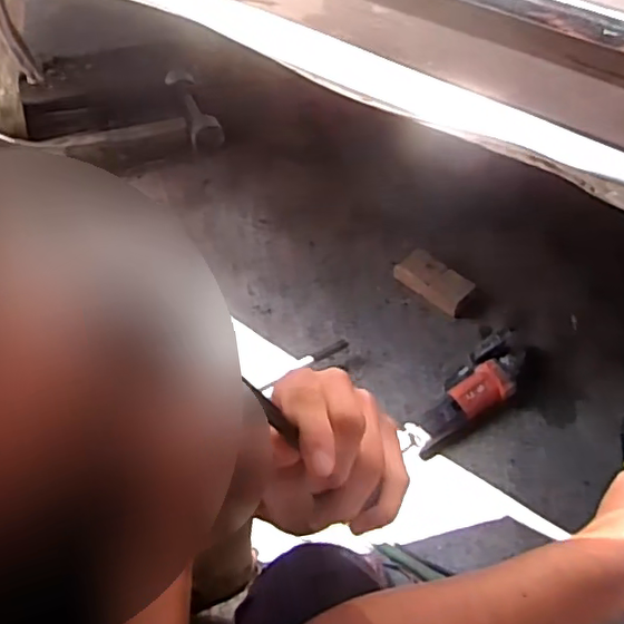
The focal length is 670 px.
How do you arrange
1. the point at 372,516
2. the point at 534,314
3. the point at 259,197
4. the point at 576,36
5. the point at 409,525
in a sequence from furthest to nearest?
the point at 259,197 > the point at 534,314 > the point at 409,525 > the point at 576,36 > the point at 372,516

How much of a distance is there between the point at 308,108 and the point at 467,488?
41.46 inches

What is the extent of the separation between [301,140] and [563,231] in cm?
70.6

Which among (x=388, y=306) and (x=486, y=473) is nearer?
(x=486, y=473)

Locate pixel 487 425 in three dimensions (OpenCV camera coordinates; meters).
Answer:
(0.311, 0.201, 1.175)

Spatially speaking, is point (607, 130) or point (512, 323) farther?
point (512, 323)

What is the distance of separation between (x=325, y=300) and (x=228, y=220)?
329 mm

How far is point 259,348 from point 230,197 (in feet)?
1.502

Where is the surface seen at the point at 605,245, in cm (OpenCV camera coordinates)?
(53.7, -12.1, 121.1)

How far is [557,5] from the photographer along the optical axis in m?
0.529

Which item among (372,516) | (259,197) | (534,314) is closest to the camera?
(372,516)

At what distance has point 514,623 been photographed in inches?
17.42

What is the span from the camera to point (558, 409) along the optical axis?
3.718 feet

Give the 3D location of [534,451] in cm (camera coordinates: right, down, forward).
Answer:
(38.1, 23.9, 113.0)

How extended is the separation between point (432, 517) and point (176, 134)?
40.39 inches

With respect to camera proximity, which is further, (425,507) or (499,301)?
(499,301)

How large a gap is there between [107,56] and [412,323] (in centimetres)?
125.7

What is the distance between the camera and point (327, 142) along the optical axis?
165.6cm

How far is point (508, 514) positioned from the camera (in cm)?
106.8

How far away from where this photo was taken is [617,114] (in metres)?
0.563

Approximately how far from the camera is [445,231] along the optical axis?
54.35 inches

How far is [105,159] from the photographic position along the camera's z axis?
156.0 centimetres

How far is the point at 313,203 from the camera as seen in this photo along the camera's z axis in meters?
1.554
